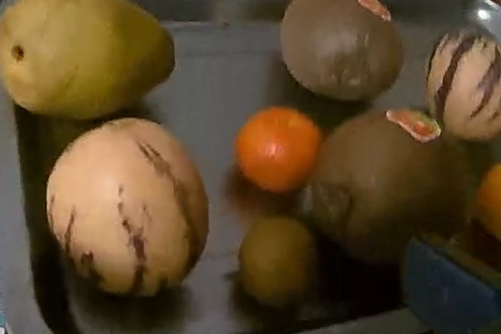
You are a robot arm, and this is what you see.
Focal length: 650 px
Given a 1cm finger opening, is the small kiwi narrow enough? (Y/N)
N

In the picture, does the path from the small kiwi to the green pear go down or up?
up

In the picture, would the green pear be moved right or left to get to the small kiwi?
right

